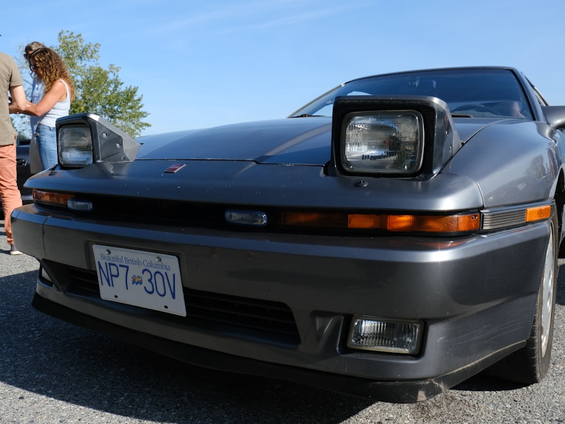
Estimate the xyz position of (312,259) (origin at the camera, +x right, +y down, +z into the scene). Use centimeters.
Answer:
(8, 12, 139)

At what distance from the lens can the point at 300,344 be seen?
1.47m

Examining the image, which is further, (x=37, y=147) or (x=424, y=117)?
(x=37, y=147)

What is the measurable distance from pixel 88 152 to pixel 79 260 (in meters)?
0.48

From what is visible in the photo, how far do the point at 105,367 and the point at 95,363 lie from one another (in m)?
0.05

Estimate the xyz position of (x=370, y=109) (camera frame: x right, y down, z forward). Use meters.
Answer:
(0.23, -0.27, 1.46)

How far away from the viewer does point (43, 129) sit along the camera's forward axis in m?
4.48

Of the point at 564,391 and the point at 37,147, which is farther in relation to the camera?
the point at 37,147

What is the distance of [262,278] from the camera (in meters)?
1.46

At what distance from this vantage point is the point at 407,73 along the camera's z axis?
2995 mm

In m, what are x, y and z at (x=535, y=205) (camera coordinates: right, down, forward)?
(0.78, -0.02, 1.68)

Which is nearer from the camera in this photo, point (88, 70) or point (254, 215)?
point (254, 215)

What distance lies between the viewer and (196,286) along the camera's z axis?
1586mm

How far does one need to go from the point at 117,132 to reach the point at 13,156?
2.37 metres

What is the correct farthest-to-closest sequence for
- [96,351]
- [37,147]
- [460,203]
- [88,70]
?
[88,70] > [37,147] > [96,351] > [460,203]

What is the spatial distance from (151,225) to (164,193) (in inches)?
4.1

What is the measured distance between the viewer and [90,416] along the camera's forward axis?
66.5 inches

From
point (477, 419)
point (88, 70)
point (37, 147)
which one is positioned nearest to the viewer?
point (477, 419)

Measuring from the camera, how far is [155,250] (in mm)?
1635

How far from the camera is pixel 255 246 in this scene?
1467 millimetres

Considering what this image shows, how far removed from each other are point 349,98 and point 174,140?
0.98 m

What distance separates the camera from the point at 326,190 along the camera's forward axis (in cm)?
146

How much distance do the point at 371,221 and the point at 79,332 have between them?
1620mm
